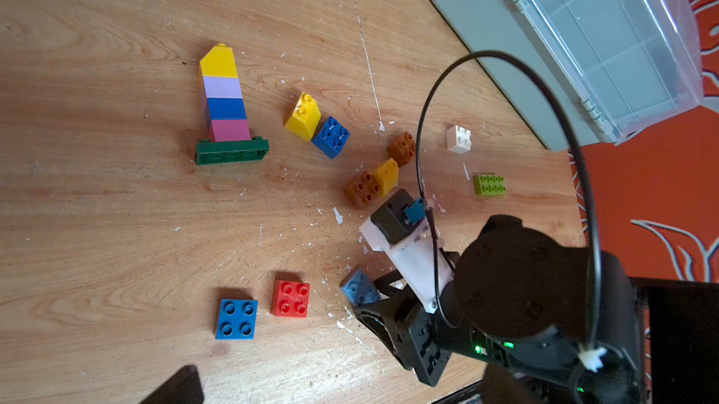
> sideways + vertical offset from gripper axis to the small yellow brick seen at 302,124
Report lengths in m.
left: 0.039 meters and up: 0.033 meters
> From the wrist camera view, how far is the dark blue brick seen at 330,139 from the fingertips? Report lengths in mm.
267 millimeters
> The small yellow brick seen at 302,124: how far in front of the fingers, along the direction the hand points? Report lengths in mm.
256 millimeters
